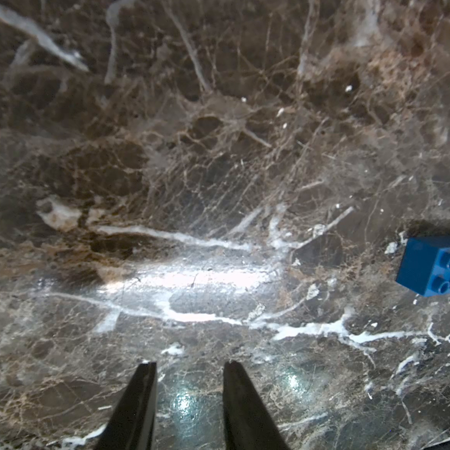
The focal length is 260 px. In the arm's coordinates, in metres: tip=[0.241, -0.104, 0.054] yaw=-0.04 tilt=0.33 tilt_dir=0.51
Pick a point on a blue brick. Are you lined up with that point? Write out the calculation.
Blue brick: at (443, 262)
Spot straight below the gripper: (164, 303)
Gap right in the image ~ 0.172 m
Gap up in the image ~ 0.009 m
Image right, in the arm's axes = (cos(yaw), sin(yaw)) = (cos(-0.04), sin(-0.04)) = (0.999, -0.040)
Image up, in the arm's axes = (-sin(yaw), cos(yaw)) = (0.040, 0.999)
Move = gap right * image right + gap up * image up = 0.172 * (0.999, -0.040) + 0.009 * (0.040, 0.999) = (0.172, 0.002) m
Goal = tip + move = (0.241, -0.104) + (0.172, 0.002) = (0.413, -0.102) m
Length of the move = sqrt(0.172**2 + 0.002**2) = 0.172 m
Lined up (within 0.02 m)? 0.172 >= 0.02, so no
